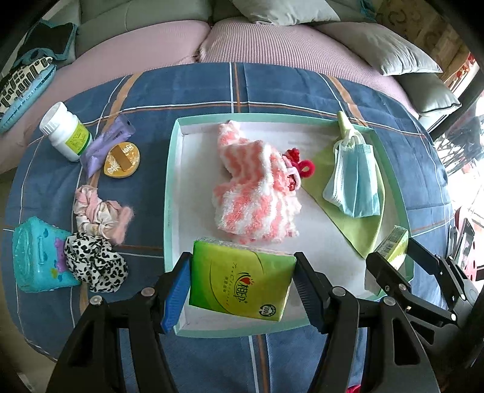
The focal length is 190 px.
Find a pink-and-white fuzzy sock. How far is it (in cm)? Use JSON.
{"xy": [253, 187], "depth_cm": 14.4}
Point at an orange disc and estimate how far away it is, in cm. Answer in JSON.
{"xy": [122, 160], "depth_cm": 19.0}
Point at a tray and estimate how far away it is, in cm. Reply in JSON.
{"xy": [169, 181], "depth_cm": 17.3}
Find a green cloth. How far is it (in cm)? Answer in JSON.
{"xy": [356, 233], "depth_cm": 19.3}
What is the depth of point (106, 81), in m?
0.291
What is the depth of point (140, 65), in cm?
30.9
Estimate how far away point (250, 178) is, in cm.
15.6
